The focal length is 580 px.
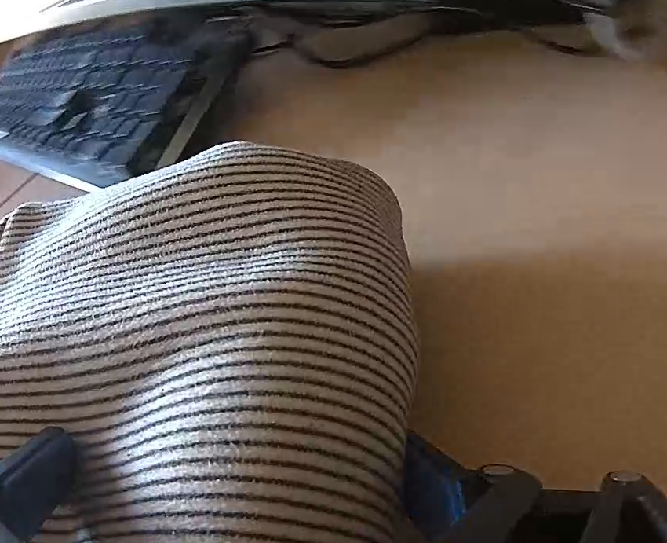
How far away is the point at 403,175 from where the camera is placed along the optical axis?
0.260 metres

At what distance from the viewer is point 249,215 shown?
0.156 m

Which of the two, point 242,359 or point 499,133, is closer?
point 242,359

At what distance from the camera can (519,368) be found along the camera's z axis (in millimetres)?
179

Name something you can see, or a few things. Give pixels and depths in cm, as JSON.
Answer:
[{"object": "black keyboard", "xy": [93, 107], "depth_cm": 37.0}]

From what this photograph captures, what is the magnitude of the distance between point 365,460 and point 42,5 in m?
0.477

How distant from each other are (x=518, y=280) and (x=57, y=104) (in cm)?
37.2

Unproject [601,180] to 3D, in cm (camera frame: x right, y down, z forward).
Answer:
(11.0, -3.8, 21.8)

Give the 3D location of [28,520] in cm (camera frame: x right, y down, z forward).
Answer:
(-5.8, 4.8, 9.4)

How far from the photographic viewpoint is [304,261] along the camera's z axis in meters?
0.143

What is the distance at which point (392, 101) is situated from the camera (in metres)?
0.303

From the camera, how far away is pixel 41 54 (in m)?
0.489

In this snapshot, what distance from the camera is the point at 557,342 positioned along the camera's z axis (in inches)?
7.08

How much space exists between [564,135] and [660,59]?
0.085 meters

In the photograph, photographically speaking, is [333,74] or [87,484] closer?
[87,484]

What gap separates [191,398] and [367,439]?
0.125ft

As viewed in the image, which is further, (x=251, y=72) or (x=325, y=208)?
(x=251, y=72)

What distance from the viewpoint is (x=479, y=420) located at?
0.172 metres
